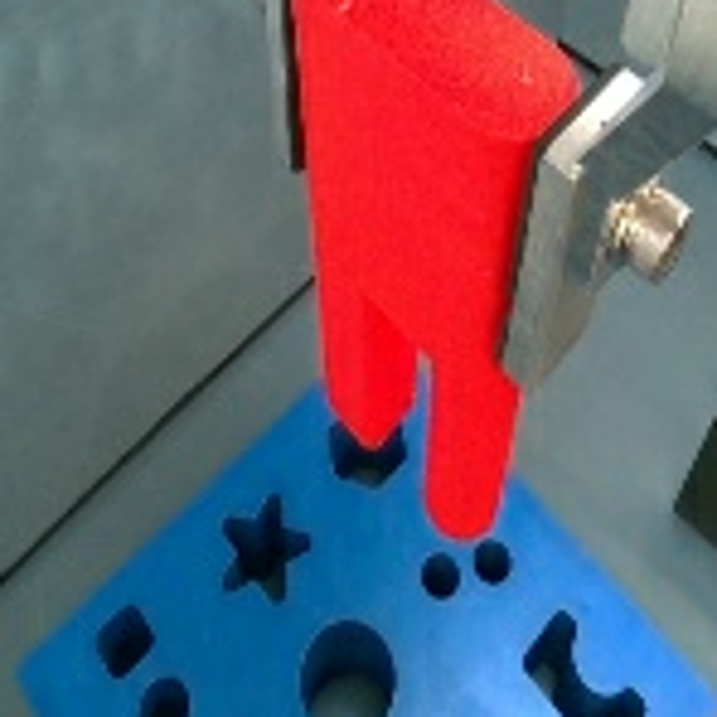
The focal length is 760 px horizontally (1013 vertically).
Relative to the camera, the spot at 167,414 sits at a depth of 466 mm.
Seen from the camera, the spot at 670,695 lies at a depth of 337 mm.
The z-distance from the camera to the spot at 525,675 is 343 mm.
